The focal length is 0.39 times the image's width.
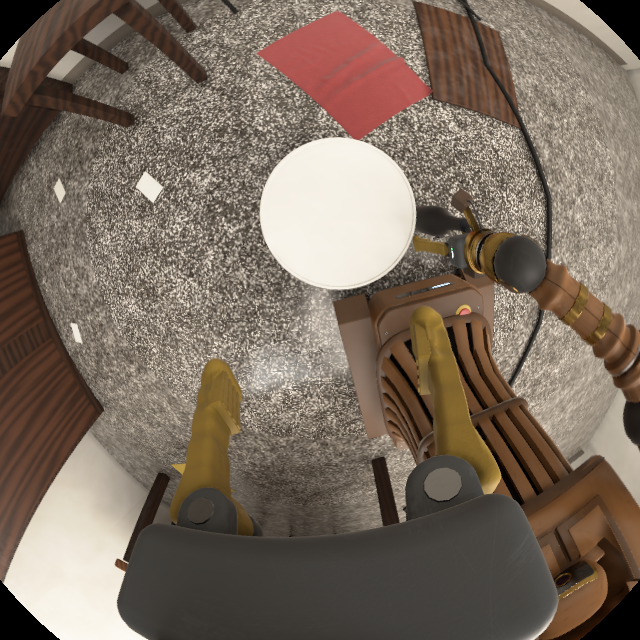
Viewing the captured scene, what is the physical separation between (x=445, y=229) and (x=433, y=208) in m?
0.06

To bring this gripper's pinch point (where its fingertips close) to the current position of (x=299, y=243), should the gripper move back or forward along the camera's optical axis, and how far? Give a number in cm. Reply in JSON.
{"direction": "forward", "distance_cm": 29.5}

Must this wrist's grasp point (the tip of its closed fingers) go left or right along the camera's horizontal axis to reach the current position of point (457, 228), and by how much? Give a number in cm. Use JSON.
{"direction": "right", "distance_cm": 25.3}

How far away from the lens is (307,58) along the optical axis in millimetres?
421

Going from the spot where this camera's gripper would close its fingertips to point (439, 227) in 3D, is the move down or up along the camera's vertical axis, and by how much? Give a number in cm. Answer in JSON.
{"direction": "up", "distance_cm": 21.1}

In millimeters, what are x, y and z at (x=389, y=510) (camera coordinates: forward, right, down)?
(784, 286, 784)

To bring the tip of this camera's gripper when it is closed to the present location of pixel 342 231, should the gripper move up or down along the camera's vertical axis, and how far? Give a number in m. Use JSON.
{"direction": "up", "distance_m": 0.177}

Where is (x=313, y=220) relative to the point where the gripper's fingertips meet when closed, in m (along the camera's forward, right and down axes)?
(0.279, -0.011, -0.194)

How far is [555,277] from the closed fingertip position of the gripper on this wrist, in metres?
0.28

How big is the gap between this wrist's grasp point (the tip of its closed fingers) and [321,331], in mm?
635

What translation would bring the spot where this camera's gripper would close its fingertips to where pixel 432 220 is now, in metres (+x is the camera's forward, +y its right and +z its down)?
(0.323, 0.237, -0.229)

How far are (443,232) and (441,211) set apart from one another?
45mm

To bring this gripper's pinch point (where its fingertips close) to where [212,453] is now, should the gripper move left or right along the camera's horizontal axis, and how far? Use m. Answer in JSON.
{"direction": "left", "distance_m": 0.039}

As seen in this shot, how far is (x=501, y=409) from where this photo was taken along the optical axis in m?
0.36

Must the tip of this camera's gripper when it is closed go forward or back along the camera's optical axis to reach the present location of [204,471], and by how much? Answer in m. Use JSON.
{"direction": "back", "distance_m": 0.068}

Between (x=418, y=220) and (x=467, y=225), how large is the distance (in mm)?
157

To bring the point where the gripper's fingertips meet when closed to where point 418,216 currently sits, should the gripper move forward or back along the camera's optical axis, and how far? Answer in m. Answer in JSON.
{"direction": "forward", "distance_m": 0.376}

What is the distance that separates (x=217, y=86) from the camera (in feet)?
1.47

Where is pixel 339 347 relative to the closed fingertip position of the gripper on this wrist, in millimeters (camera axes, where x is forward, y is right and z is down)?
(659, 63, 69)

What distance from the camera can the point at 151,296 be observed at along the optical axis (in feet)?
2.33
